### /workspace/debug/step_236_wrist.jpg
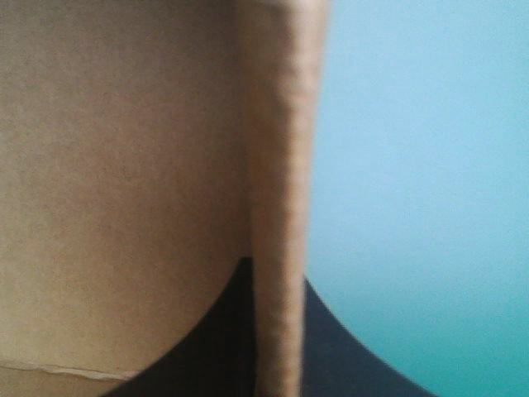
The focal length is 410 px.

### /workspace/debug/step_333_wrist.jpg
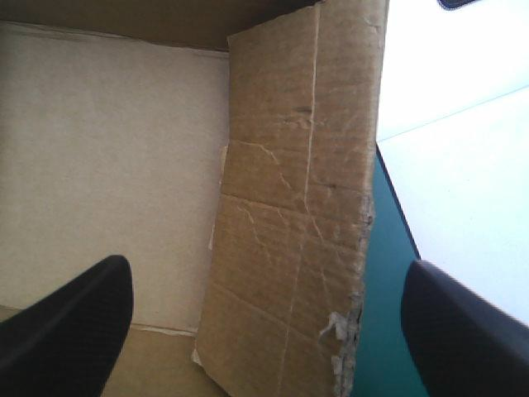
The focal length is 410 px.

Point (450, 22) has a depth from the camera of 10.1 inches.
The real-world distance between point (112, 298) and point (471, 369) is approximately 3.4 inches.
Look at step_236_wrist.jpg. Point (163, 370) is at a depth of 2.6 inches.
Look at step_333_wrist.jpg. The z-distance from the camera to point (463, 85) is 10.1 inches.
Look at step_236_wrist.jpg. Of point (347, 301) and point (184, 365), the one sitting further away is point (347, 301).
